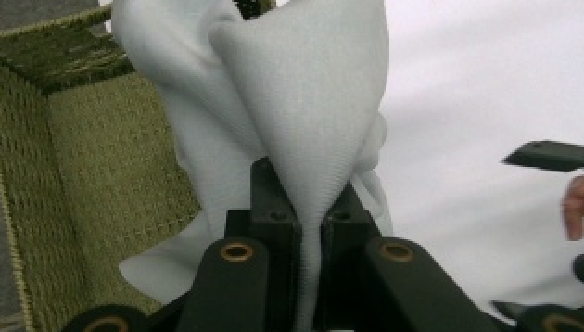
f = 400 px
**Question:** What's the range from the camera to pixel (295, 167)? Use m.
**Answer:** The depth is 0.090 meters.

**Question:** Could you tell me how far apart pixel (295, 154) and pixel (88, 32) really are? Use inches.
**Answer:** Around 13.4 inches.

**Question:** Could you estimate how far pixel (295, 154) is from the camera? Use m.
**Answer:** Around 0.090 meters.

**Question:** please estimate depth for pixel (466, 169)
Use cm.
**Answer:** Approximately 45.3 centimeters.

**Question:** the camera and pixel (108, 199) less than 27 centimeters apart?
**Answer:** no

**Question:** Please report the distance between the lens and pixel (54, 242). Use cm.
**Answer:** Around 35.2 centimeters.

